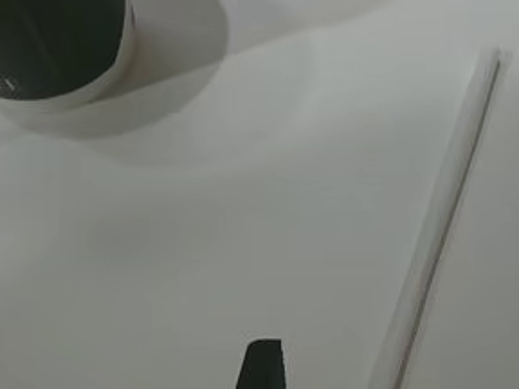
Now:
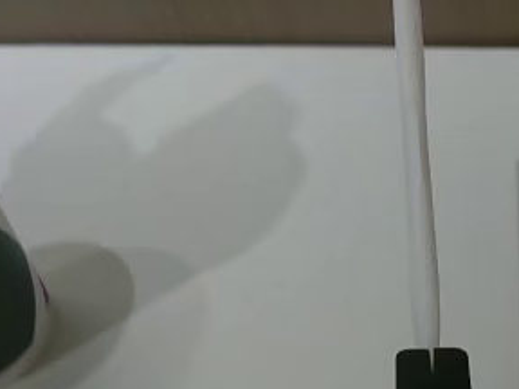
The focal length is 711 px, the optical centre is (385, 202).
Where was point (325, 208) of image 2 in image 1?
out of view
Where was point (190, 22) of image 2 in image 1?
out of view
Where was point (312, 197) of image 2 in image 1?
out of view
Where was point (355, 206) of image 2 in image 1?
out of view
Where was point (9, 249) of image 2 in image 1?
out of view
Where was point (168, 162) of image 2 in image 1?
out of view
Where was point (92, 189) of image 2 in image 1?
out of view
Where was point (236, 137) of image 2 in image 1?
out of view
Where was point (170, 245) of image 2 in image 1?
out of view
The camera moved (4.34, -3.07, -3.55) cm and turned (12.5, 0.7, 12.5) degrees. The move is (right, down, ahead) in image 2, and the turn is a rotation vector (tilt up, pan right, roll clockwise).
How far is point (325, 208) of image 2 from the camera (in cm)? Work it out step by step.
Match in image 1: out of view, so can't triangulate
Depth: about 35.0 cm
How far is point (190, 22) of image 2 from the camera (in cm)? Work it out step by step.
Match in image 1: out of view, so can't triangulate
Depth: about 45.6 cm
